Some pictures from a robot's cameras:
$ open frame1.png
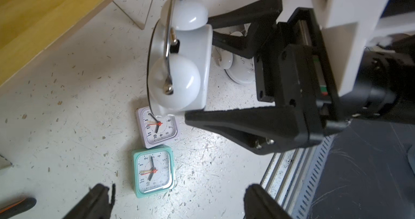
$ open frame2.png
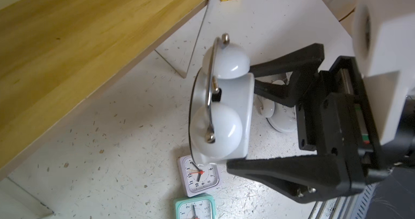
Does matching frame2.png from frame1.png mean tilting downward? No
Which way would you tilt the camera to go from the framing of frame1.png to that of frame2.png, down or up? Up
